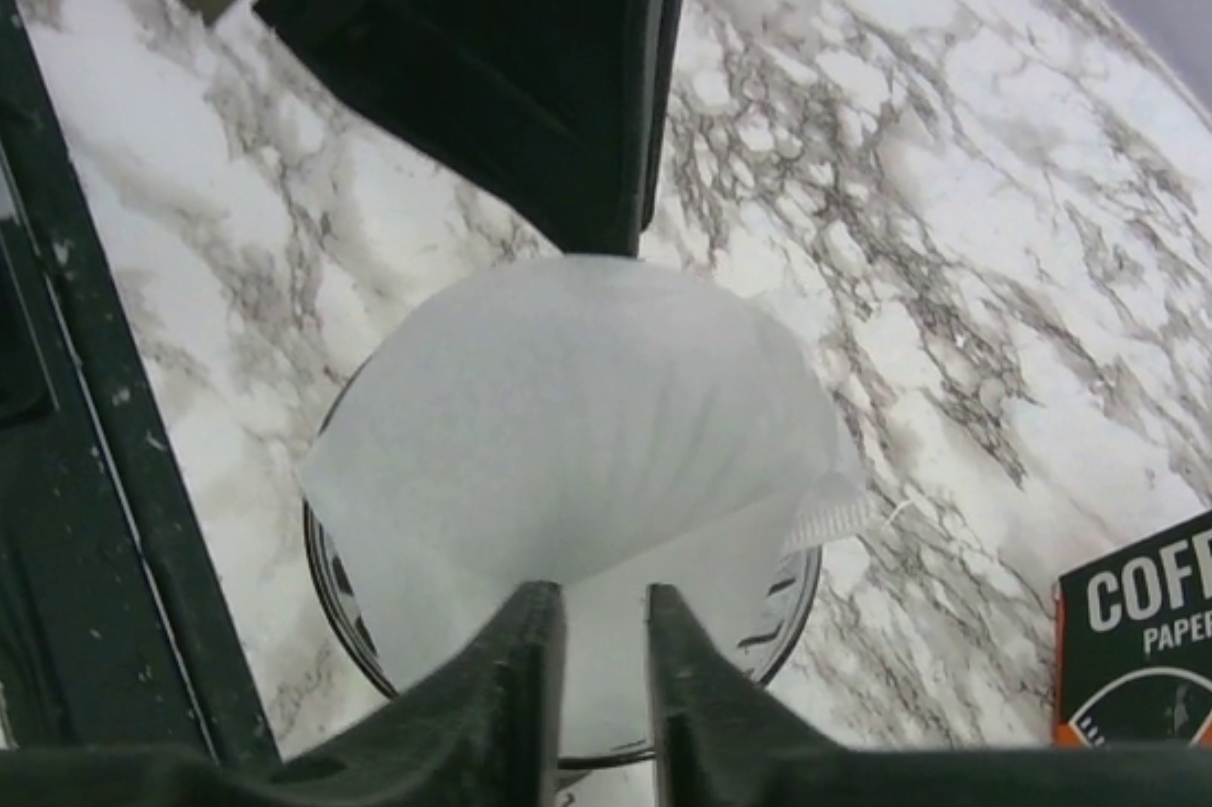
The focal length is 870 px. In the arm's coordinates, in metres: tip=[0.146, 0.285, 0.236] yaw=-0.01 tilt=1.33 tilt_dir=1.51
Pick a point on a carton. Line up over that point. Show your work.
Carton: at (1197, 629)
Spot straight below the gripper: (515, 784)
Gap right in the image ≈ 0.264 m
Gap up in the image ≈ 0.052 m
Image right, in the arm's axes = (cos(yaw), sin(yaw)) = (cos(-0.01), sin(-0.01)) = (1.000, -0.010)
Image up, in the arm's axes = (-sin(yaw), cos(yaw)) = (0.010, 1.000)
Move = gap right × image right + gap up × image up = 0.264 × (1.000, -0.010) + 0.052 × (0.010, 1.000) = (0.265, 0.049) m
Goal = tip + move = (0.146, 0.285) + (0.265, 0.049) = (0.411, 0.334) m
Distance to move = √(0.265² + 0.049²) = 0.269 m
Lined up to begin with (within 0.02 m)? 0.269 ≥ 0.02, so no
